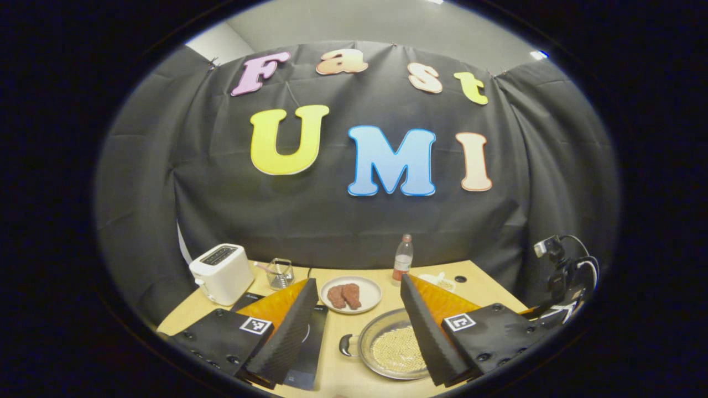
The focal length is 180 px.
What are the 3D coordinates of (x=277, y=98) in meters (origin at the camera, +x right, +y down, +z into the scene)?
(-0.397, -0.607, 0.714)

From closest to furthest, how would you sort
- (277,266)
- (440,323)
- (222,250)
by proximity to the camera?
1. (440,323)
2. (222,250)
3. (277,266)

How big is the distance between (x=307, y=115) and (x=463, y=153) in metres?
0.80

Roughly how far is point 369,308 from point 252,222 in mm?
647

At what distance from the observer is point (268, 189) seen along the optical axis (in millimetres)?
717

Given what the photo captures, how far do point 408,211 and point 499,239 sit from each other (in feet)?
2.16

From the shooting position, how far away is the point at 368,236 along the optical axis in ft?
2.51

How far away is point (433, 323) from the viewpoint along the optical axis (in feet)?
0.22

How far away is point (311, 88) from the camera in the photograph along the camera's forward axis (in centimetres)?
72.7

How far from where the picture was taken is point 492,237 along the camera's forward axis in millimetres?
769

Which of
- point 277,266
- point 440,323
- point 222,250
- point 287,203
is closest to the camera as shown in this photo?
point 440,323

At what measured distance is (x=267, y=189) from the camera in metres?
0.72

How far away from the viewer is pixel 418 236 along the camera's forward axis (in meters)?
0.77

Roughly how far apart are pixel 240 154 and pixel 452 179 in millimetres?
1022

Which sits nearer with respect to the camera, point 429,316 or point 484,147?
point 429,316

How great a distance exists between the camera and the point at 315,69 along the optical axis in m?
0.73

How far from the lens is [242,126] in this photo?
69.0 cm

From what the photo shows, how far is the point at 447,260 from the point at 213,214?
1.24m

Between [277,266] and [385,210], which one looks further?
[385,210]

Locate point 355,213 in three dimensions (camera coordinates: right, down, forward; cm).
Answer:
(0.8, 6.1, 75.4)

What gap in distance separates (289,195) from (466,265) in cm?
93.3

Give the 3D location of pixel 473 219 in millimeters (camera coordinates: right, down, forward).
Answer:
(618, 106, 761)
